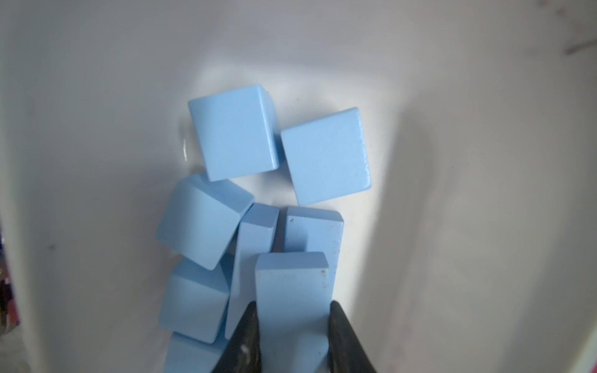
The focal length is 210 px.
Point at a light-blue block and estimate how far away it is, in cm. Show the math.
Position in the image: (324, 144)
Endpoints: (318, 119), (338, 196)
Size in pixels = √((338 - 318)² + (196 - 119)²) = 80 px
Real size ≈ 2.9 cm
Depth = focal length × real size / size in pixels = 210 × 2.9 / 80 = 7.6 cm
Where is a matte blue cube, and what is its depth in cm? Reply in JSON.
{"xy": [235, 121], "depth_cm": 7.9}
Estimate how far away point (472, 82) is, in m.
0.10
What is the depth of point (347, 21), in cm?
9.6
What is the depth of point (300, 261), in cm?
8.0
